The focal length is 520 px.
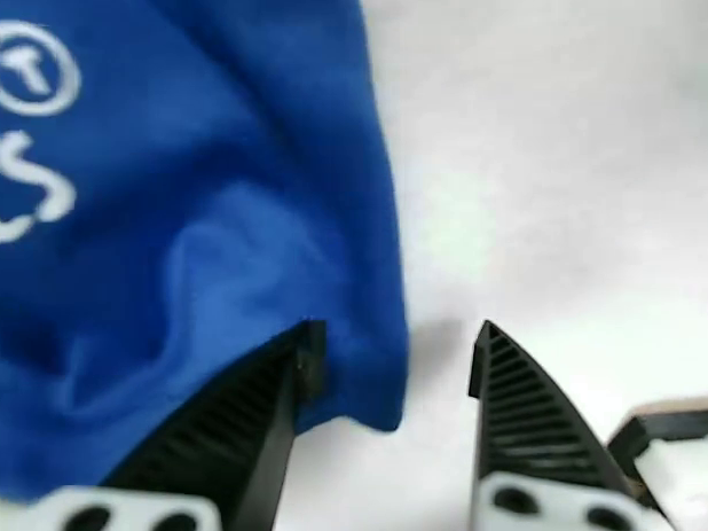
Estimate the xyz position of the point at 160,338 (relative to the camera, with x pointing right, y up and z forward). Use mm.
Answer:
(-45, -17, 119)

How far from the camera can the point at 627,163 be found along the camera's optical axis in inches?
4.36

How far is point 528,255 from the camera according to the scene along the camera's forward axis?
12.0cm

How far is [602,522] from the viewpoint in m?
0.074

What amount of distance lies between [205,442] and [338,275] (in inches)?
1.78

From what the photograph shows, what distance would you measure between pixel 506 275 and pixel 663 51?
54 millimetres

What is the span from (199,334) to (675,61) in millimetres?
113

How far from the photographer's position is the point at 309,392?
12.0 centimetres

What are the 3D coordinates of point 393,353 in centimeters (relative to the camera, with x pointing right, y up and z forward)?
(0.9, -2.1, 12.3)

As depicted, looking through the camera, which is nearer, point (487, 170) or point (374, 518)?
point (487, 170)

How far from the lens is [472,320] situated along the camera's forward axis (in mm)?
128

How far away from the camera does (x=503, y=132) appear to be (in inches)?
4.18

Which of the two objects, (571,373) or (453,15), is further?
(571,373)

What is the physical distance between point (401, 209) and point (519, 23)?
0.136 ft

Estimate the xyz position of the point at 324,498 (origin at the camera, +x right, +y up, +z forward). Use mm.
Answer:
(-9, -69, 156)

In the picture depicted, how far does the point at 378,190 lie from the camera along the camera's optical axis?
0.352ft

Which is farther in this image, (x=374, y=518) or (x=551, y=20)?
(x=374, y=518)

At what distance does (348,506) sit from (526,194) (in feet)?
0.345

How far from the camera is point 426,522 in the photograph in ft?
0.532

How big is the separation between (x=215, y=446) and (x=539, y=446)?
0.178ft

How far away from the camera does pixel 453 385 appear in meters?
0.138
